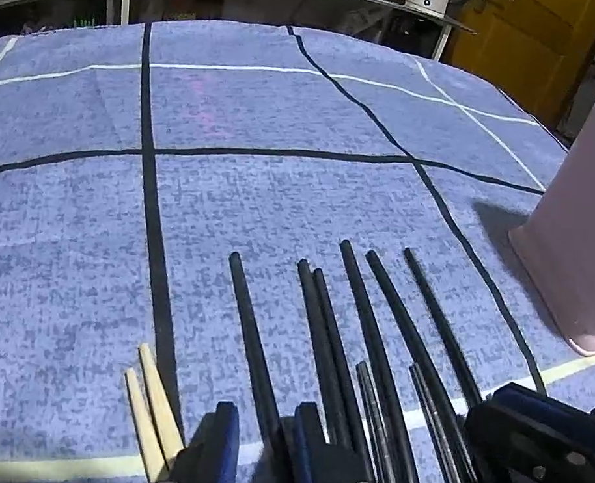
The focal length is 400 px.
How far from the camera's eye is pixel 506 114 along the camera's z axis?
0.45 meters

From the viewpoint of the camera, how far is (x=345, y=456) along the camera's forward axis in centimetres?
8.7

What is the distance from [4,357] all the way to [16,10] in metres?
1.21

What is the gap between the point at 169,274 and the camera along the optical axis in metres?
0.15

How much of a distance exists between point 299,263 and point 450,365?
0.08m

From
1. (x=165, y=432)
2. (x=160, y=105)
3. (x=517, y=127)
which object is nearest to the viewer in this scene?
(x=165, y=432)

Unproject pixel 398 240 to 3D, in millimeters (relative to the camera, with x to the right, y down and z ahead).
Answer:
(51, -2, 200)

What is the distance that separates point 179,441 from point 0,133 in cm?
22.1

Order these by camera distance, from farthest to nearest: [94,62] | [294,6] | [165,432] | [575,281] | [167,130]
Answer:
1. [294,6]
2. [94,62]
3. [167,130]
4. [575,281]
5. [165,432]

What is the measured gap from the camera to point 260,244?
17.4 cm

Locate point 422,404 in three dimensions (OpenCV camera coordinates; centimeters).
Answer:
(4.8, 5.9, 13.7)

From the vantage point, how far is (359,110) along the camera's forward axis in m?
0.30

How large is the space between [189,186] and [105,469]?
0.441 feet

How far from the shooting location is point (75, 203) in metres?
0.17

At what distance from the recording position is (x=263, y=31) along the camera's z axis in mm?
414

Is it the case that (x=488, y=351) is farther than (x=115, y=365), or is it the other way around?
(x=488, y=351)

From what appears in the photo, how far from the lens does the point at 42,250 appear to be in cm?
14.3

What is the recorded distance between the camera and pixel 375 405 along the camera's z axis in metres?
0.13

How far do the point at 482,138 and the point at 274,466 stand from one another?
356 mm

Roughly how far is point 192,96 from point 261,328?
0.635ft

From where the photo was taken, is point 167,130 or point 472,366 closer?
point 472,366

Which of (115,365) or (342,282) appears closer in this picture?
(115,365)

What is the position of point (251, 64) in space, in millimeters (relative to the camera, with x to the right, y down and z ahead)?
(-38, -165, 341)
